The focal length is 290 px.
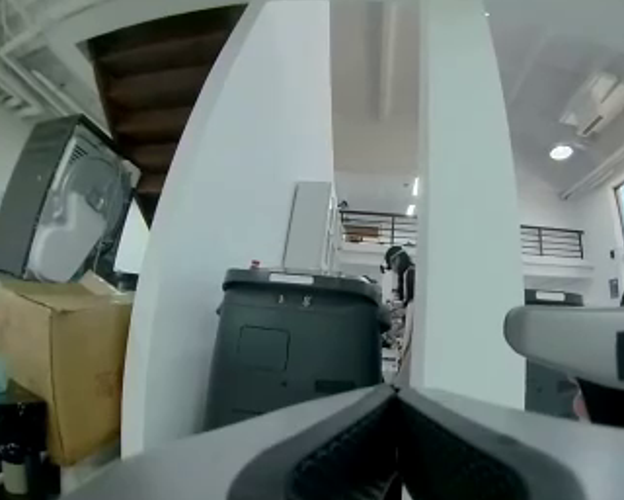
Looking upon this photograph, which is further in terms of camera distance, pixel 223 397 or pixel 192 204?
pixel 192 204

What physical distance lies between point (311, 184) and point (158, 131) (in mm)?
1239

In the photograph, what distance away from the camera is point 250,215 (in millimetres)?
1488

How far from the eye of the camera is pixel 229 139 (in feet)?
3.97

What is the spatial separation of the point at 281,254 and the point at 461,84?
156.9 centimetres

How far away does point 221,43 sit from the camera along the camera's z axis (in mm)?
1618

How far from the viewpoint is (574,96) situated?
3.64 metres

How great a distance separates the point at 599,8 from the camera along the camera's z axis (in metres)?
0.77

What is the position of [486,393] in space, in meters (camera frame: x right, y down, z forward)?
(0.316, 0.280, 0.460)

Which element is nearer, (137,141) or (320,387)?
(320,387)

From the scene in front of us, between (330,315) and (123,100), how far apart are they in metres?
2.38

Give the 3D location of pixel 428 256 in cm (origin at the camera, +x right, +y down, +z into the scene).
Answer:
(23.0, 1.5, 55.6)

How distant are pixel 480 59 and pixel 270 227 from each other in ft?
4.51

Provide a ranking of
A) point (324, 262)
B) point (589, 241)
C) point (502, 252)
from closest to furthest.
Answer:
point (502, 252) < point (324, 262) < point (589, 241)

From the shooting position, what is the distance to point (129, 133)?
86.61 inches

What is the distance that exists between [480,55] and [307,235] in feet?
5.11

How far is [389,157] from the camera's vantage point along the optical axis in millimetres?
6326

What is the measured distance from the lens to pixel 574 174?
4699 millimetres

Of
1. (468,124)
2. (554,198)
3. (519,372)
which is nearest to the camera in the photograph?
(519,372)

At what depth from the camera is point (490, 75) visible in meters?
0.65

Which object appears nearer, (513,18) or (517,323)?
(517,323)

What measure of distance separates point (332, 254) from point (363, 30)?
3.92 metres

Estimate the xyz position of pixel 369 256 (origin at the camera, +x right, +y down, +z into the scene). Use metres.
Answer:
(1.231, 0.152, 6.286)
